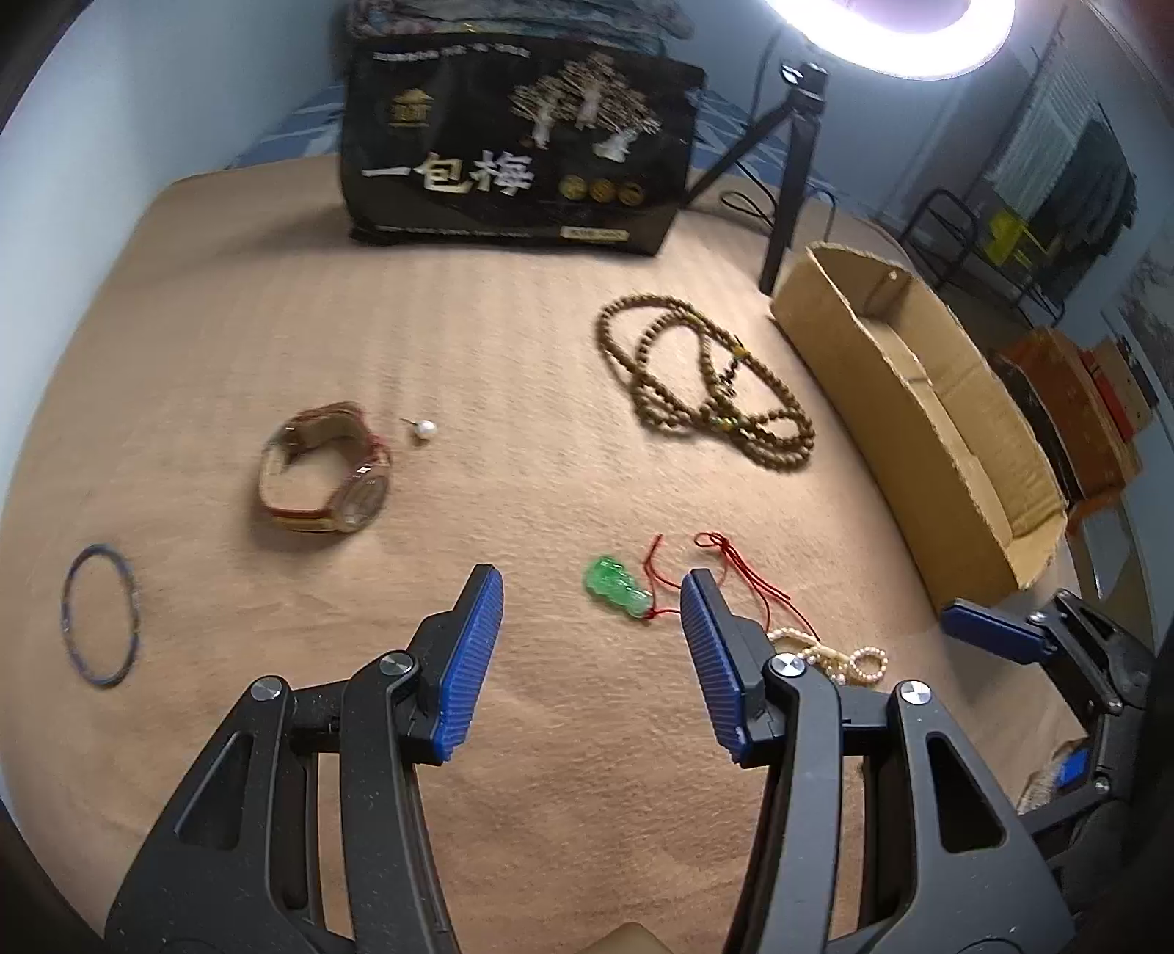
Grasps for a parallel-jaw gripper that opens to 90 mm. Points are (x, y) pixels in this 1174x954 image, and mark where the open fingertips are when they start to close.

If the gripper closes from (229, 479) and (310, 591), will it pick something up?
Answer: No

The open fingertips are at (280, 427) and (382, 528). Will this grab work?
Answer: Yes

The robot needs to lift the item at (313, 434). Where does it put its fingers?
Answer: [[251, 522], [398, 426]]

